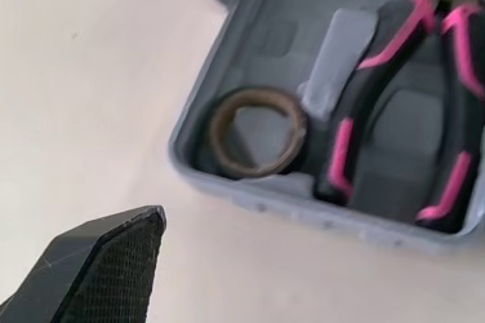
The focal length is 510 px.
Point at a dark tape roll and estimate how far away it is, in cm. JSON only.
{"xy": [279, 100], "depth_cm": 20.8}
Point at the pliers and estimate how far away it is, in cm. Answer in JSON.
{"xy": [444, 1], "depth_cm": 21.9}
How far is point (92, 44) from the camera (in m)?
0.246
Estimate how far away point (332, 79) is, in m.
0.210
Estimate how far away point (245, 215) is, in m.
0.198
